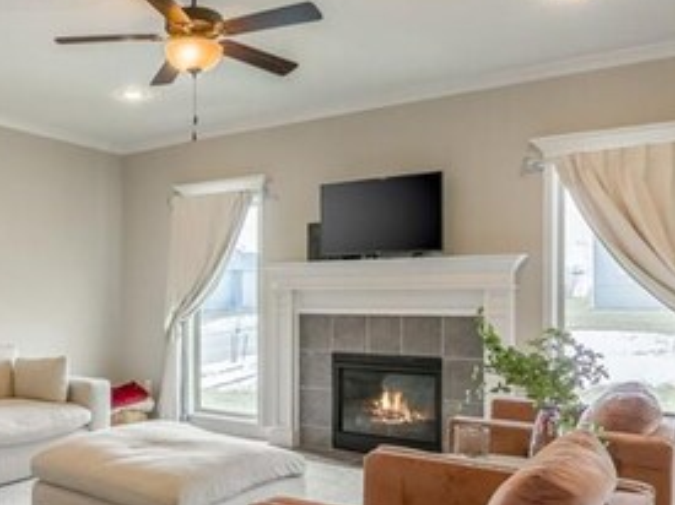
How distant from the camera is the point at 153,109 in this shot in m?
5.21

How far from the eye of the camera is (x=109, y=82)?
4.53m

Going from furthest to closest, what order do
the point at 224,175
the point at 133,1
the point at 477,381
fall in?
the point at 224,175, the point at 477,381, the point at 133,1

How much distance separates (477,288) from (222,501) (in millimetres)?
2412

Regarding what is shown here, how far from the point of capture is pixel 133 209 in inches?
247

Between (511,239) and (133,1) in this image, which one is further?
(511,239)

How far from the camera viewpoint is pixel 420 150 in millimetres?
5030

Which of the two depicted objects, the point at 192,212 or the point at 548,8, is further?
the point at 192,212

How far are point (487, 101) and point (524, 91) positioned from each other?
23 cm

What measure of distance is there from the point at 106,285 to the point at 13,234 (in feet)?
3.56

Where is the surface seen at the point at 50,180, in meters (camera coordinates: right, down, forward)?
(-2.47, -0.61, 5.61)

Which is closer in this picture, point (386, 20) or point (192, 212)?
point (386, 20)

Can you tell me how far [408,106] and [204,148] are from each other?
1848 mm

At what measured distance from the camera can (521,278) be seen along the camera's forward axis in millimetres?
4614

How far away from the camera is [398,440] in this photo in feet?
16.1

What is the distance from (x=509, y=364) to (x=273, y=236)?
3142mm

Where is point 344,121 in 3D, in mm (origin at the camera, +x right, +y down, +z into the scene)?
(17, -972, 5332)

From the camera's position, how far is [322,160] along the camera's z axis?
5.39 metres

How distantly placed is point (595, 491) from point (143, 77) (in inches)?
152

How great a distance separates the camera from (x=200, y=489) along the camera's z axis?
2.83 m

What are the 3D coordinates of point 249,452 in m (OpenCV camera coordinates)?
(-0.44, 0.99, 3.23)

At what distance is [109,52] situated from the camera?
4.03 m

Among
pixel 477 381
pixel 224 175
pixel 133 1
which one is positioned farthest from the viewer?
pixel 224 175
